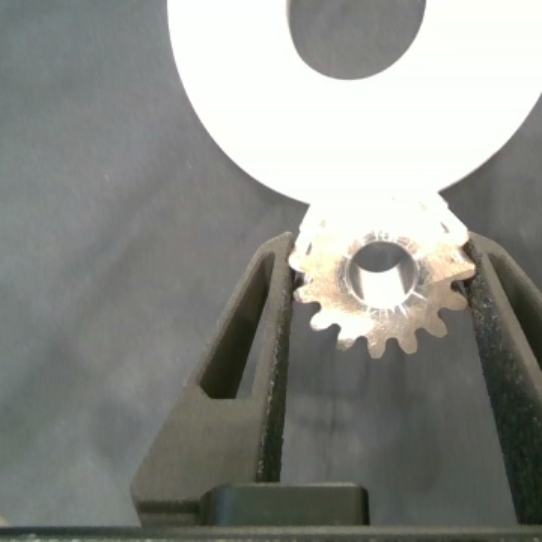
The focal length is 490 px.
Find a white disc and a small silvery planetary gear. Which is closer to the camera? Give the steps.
White disc: at (387, 134), depth: about 17.7 cm
Small silvery planetary gear: at (383, 298), depth: about 11.4 cm
Depths: 11.4 < 17.7
Closer: small silvery planetary gear
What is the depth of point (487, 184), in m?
0.177
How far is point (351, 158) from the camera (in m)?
0.180
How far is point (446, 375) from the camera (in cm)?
19.5
